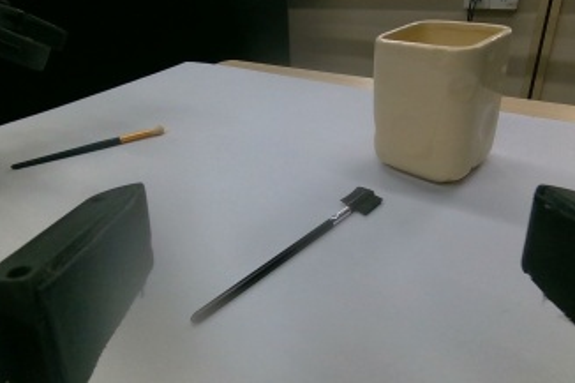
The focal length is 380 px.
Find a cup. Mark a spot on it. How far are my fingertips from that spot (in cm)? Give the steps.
Where the fingertips would meet: pixel (331, 192), depth ≈ 11.2 cm
Cup: pixel (440, 99), depth ≈ 26.9 cm
Ahead = object depth − fingertip depth = 26.9 − 11.2 = 15.7 cm
Right of the fingertips ≈ 8.9 cm
Down from the fingertips ≈ -5.6 cm
Straight-line distance = √(ahead² + right² + down²) = √(15.7² + 8.9² + (-5.6)²) = 18.9 cm
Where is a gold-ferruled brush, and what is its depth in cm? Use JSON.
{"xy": [90, 147], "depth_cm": 42.5}
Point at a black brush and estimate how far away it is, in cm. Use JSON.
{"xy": [281, 258], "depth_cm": 25.2}
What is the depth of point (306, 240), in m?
0.265
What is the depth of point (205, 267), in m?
0.253
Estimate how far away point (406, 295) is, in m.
0.219
